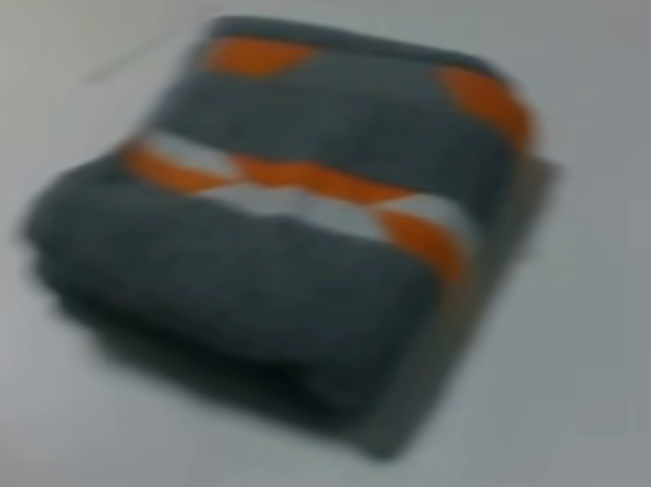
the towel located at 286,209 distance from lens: 41.0 centimeters
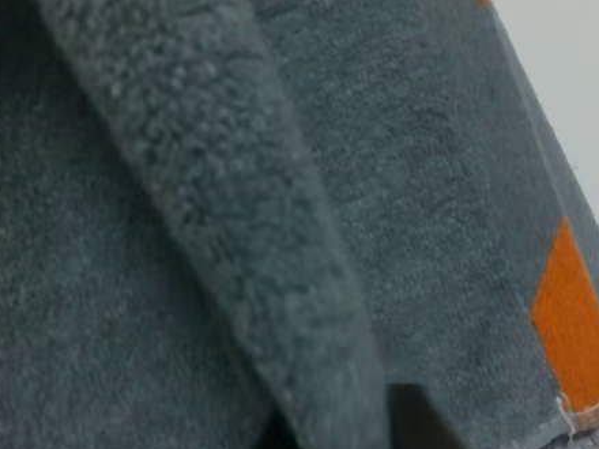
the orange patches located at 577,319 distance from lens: 21.4 centimeters
